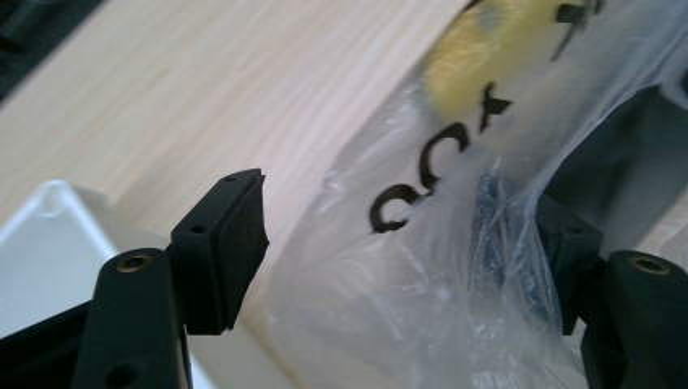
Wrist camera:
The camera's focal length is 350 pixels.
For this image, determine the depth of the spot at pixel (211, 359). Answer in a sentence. In camera coordinates, the spot at pixel (211, 359) has a depth of 15.1cm.
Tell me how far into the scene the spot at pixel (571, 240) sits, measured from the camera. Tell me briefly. The spot at pixel (571, 240) sits 7.5cm from the camera.
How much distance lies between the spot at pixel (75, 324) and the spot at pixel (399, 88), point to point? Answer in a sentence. The real-world distance between the spot at pixel (75, 324) and the spot at pixel (399, 88) is approximately 21.5cm.
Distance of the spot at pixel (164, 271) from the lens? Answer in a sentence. The spot at pixel (164, 271) has a depth from the camera of 6.7cm.
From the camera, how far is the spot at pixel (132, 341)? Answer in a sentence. From the viewpoint of this photo, the spot at pixel (132, 341) is 5.2cm away.
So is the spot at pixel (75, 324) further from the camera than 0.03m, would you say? Yep.
